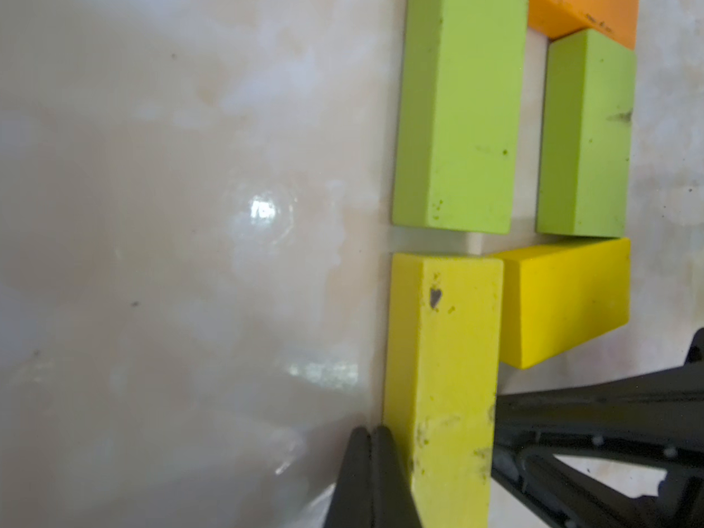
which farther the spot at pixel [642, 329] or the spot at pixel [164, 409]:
spot at pixel [642, 329]
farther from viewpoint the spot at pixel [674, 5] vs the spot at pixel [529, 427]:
spot at pixel [674, 5]
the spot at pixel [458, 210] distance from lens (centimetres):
8.9
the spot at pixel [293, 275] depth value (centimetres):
8.7
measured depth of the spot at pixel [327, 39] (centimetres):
8.4
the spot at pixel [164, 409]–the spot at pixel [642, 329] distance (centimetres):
19.3
